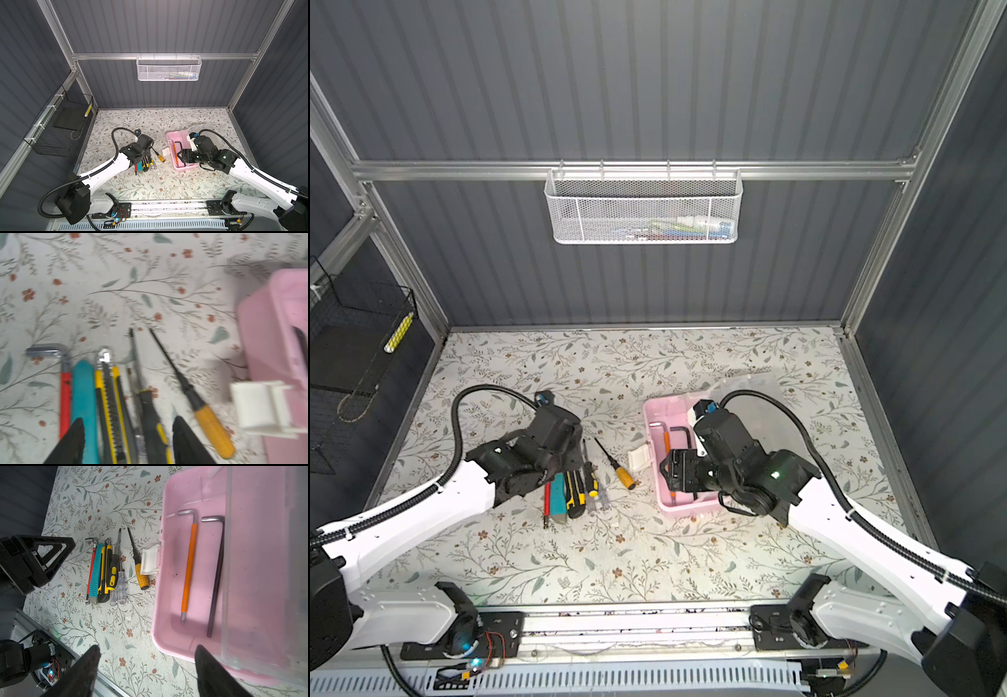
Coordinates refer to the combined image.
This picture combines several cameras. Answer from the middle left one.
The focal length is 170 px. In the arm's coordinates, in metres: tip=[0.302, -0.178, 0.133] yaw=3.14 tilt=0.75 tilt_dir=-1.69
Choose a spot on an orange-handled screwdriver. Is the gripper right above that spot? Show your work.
Orange-handled screwdriver: pixel (212, 430)
Going straight down, the gripper lands at: (116, 404)
Error right in the image ≈ 0.108 m
Error up in the image ≈ -0.027 m
Image right, in the arm's axes = (cos(yaw), sin(yaw)) = (cos(3.14), sin(3.14)) = (-1.000, 0.002)
Image up, in the arm's axes = (-sin(yaw), cos(yaw)) = (-0.002, -1.000)
Move = error right × image right + error up × image up = 0.108 × (-1.000, 0.002) + (-0.027) × (-0.002, -1.000) = (-0.108, 0.027) m
New position = tip + move = (0.302, -0.178) + (-0.108, 0.027) = (0.194, -0.151) m
Length of the move = √((-0.108)² + 0.027²) = 0.111 m
Lined up (within 0.02 m)? 0.111 ≥ 0.02, so no
